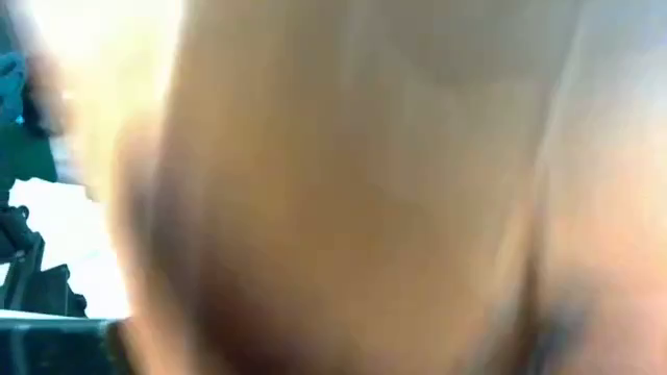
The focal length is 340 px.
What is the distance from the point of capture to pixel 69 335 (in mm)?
34
